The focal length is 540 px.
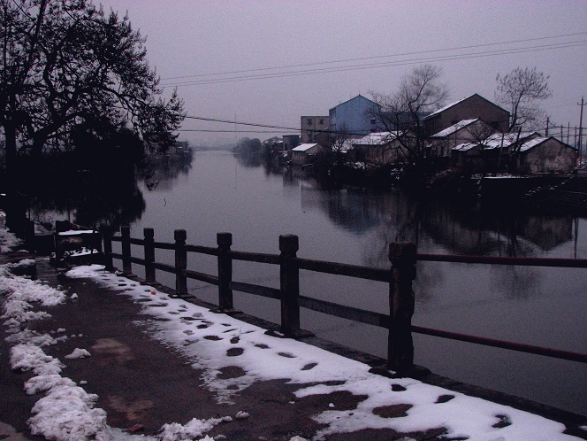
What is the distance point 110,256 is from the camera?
40.3 feet

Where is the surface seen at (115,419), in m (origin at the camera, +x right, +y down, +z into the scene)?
(-1.36, 1.52, 4.15)

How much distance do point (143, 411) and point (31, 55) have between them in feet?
57.0

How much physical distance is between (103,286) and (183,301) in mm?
2411

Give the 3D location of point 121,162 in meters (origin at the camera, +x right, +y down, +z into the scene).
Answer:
(-6.62, -2.23, 20.93)

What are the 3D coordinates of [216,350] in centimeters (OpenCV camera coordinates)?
(-83, 140, 587)

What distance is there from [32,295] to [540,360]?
10260 millimetres

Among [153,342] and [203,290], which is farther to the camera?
[203,290]

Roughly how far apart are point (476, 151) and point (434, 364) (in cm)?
5019

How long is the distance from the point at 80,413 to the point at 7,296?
5.83 metres

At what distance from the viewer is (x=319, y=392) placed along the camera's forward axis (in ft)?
14.8

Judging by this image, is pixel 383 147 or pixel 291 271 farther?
pixel 383 147

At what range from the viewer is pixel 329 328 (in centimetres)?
1377

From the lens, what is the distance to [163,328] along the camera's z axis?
696 cm

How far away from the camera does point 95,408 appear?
4.23 meters

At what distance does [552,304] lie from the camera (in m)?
16.1

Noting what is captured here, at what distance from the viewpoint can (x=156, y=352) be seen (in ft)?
19.4

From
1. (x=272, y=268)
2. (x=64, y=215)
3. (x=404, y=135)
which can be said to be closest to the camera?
(x=272, y=268)

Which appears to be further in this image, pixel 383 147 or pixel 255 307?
pixel 383 147

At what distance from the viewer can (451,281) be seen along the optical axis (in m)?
19.2

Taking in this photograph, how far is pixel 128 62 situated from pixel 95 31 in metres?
1.50

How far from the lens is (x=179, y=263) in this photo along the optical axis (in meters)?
8.93

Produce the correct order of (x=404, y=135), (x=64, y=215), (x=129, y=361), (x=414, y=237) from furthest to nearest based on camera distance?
(x=404, y=135) > (x=64, y=215) > (x=414, y=237) > (x=129, y=361)
